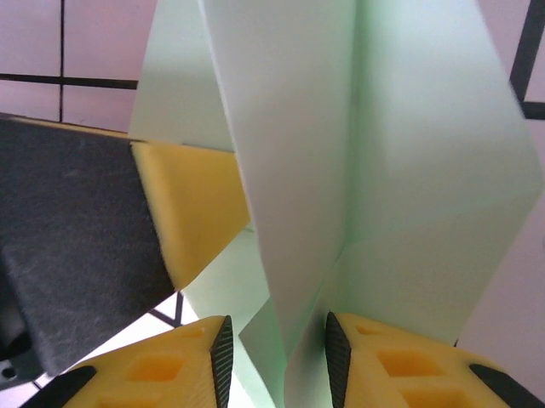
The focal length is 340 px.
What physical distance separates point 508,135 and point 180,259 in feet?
0.266

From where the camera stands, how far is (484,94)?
0.255ft

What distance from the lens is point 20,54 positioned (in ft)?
0.644

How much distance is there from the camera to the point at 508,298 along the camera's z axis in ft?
0.271

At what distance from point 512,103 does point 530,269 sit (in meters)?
0.040

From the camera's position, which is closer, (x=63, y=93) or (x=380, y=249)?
(x=380, y=249)

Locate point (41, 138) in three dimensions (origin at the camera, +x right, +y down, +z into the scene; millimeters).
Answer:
(-45, -14, 65)

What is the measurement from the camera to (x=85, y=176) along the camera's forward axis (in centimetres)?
6.8

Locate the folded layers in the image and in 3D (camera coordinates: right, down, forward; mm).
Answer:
(409, 170), at (35, -9, 85)

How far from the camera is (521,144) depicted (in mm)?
77

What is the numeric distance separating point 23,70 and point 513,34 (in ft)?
0.783

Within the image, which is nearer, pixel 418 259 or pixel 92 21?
pixel 418 259

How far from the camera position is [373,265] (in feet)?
0.300

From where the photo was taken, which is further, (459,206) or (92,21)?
(92,21)

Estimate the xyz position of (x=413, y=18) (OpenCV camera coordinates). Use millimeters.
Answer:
(34, -45, 80)

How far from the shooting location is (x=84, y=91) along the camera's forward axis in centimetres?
16.7

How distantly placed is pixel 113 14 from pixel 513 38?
15.4cm

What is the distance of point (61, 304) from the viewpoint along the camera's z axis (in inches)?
2.83
